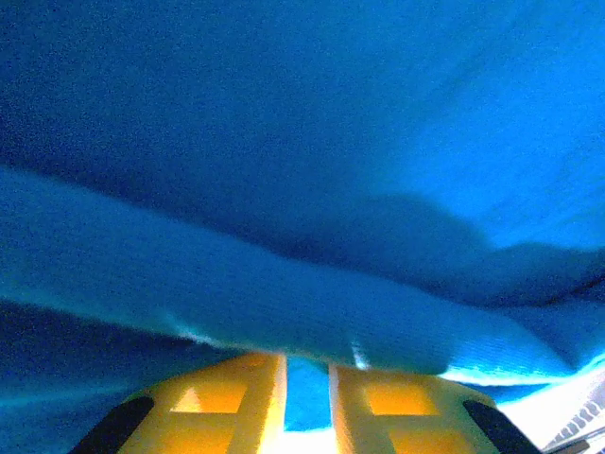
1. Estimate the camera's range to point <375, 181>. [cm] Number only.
7
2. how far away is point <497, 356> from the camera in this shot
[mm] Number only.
85
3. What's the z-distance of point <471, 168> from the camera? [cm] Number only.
8
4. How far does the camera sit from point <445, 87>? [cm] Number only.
6
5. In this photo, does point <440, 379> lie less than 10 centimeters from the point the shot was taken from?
yes
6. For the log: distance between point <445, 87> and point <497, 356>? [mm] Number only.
62
